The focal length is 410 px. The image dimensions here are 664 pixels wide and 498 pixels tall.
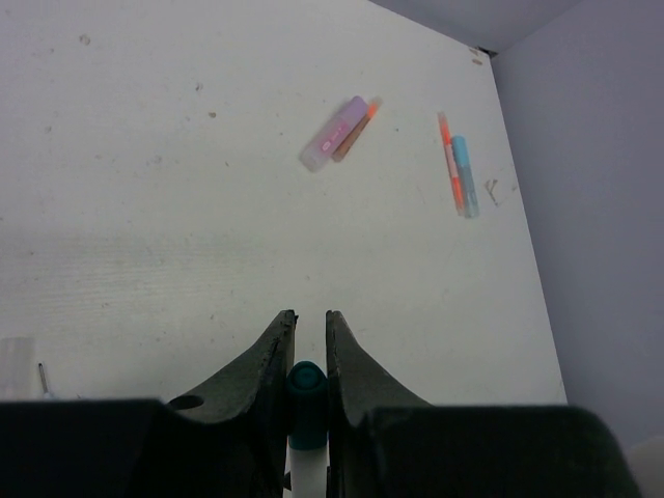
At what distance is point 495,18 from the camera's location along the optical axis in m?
0.654

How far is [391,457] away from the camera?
34 mm

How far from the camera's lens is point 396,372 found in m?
0.435

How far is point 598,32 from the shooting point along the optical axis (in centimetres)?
63.2

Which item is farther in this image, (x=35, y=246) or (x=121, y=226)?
(x=121, y=226)

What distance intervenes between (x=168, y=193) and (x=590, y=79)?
0.668 metres

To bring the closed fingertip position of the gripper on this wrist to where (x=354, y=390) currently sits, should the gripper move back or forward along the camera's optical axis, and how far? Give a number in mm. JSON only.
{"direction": "back", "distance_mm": 68}

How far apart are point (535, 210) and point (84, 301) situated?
0.693 metres

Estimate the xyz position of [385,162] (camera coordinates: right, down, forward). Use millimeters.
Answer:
(57, -109, 493)

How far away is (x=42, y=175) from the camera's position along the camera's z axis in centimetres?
27.7

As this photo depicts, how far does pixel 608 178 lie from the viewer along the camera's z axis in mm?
626

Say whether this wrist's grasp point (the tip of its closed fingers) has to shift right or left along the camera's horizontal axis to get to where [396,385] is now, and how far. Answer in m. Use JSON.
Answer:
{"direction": "right", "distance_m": 0.020}

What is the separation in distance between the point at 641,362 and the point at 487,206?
0.329 metres

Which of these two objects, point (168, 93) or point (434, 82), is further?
point (434, 82)

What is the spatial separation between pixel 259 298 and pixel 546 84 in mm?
641

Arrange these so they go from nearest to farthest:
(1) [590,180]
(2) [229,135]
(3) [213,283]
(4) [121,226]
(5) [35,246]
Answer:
(5) [35,246]
(4) [121,226]
(3) [213,283]
(2) [229,135]
(1) [590,180]

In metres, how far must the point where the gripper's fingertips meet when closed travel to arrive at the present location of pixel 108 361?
0.206

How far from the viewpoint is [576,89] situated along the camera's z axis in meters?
0.659

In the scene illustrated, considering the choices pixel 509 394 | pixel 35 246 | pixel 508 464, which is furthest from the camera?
pixel 509 394

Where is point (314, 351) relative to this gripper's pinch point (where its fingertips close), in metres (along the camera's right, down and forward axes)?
(-0.014, 0.068, 0.231)

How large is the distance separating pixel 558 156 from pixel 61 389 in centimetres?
74.3

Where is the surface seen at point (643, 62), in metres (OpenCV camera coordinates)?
(0.447, -0.277, 0.587)

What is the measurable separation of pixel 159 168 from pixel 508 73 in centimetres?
68.1

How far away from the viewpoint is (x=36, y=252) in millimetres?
266

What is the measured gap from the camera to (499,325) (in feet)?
1.867

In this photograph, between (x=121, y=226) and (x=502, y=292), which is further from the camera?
(x=502, y=292)

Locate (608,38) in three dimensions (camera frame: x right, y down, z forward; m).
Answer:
(0.419, -0.331, 0.621)
